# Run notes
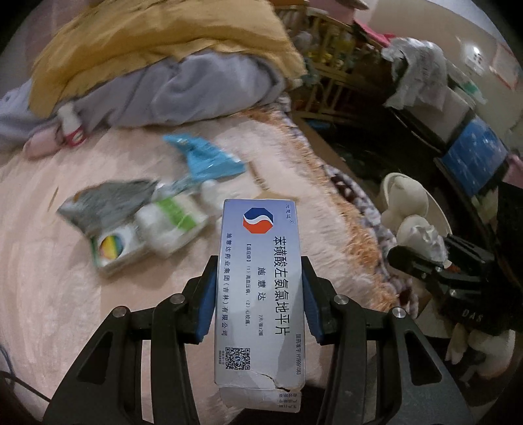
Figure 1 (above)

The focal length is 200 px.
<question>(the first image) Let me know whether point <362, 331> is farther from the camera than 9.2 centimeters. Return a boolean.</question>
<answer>False</answer>
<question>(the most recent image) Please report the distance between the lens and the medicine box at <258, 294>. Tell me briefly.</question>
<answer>The depth is 10 centimeters.</answer>
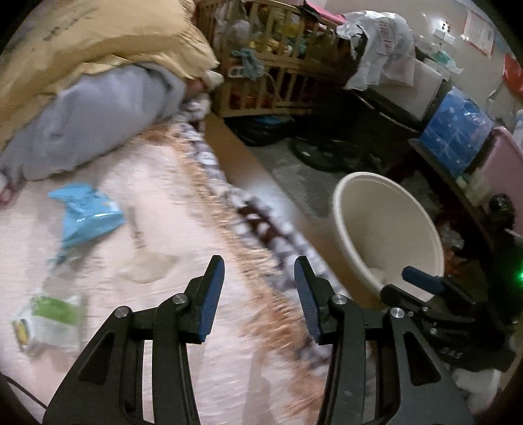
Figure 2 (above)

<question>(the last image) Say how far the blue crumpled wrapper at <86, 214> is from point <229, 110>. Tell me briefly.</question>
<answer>roughly 88 centimeters</answer>
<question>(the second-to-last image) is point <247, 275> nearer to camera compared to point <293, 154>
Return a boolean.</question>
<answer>True</answer>
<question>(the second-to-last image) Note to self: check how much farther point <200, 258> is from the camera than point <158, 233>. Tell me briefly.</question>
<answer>Just about 3 centimeters.</answer>
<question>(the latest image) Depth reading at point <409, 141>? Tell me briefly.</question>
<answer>Roughly 72 centimeters from the viewpoint.</answer>
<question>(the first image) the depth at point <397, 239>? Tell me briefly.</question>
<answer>Roughly 14 centimeters.</answer>
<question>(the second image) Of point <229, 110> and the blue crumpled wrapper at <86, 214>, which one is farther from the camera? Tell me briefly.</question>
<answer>Point <229, 110> is deeper.</answer>
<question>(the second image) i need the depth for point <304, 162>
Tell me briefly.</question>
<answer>113 centimeters, roughly.</answer>
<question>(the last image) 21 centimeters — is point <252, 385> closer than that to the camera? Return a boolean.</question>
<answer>True</answer>
